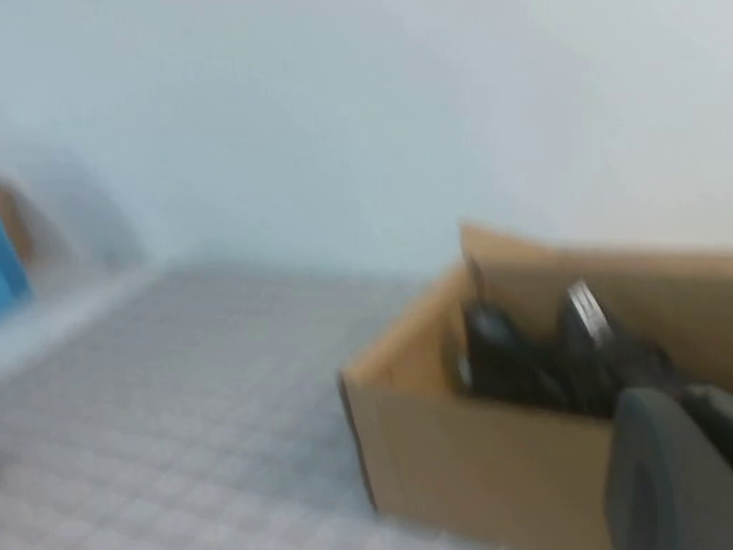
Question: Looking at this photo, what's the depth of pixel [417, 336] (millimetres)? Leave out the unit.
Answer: 705

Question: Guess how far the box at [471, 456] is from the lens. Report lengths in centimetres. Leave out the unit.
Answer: 58.2

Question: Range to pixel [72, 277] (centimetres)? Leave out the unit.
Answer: 137.6

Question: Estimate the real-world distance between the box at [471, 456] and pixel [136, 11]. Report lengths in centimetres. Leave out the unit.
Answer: 79.6

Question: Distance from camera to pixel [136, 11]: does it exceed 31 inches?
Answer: yes

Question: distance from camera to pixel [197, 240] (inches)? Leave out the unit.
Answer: 50.1

